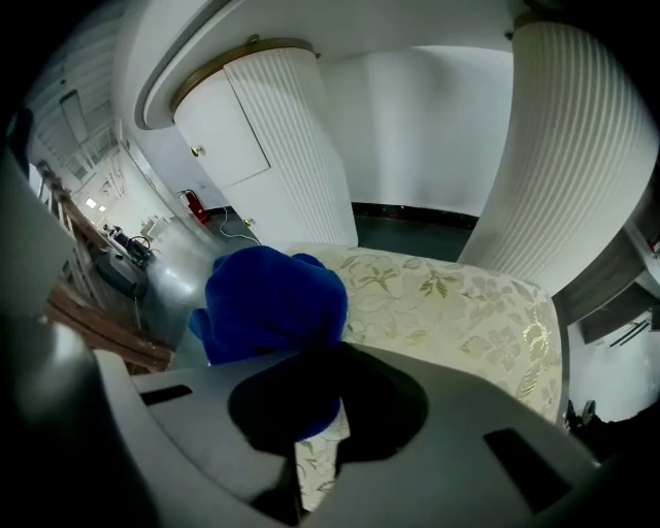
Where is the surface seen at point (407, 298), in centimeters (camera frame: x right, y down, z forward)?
(6.3, 2.7, 11.7)

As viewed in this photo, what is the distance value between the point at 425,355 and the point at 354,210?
0.876 m

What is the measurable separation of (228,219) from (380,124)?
1.550 metres

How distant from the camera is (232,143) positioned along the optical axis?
9.27 inches

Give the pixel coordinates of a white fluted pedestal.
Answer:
[578,155]

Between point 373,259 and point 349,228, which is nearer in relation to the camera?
point 373,259

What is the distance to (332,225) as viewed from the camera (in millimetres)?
495

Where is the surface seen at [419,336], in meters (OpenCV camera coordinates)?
(0.065, 0.052, 0.098)

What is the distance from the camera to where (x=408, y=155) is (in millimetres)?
517

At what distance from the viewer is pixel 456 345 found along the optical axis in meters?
0.085

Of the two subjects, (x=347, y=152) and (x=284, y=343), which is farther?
(x=347, y=152)

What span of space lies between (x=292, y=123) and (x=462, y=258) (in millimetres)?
576

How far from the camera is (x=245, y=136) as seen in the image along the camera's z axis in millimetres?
230

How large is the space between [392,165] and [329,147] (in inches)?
15.02

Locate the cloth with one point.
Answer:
[273, 300]

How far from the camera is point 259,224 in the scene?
1.394 feet

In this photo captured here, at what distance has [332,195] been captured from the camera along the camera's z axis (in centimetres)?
43.3

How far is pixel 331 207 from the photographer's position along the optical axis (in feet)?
1.482

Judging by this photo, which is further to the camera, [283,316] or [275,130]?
[275,130]
